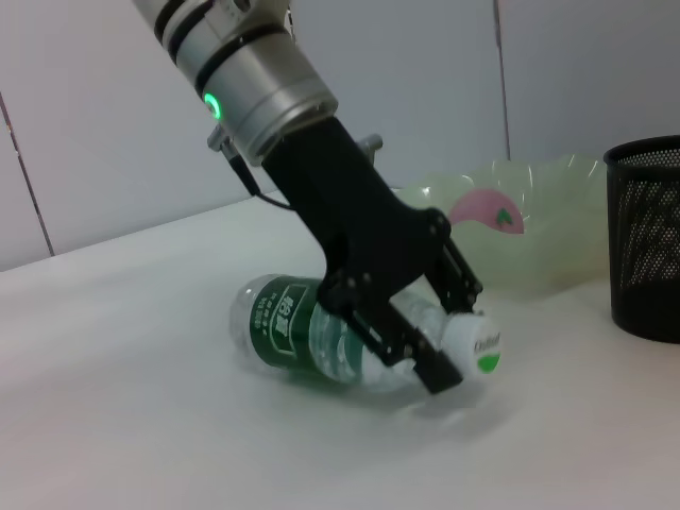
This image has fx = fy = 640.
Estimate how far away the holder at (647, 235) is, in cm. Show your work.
Actual span ≈ 12.3 cm
Opposite edges: (641, 139), (641, 337)
Apparent span = 337 - 139 = 198 px
Depth = focal length · actual span / apparent span = 640 · 12.3 / 198 = 39.8 cm
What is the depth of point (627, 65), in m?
0.543
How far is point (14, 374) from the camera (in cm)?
48.8
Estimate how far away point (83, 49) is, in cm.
81.3
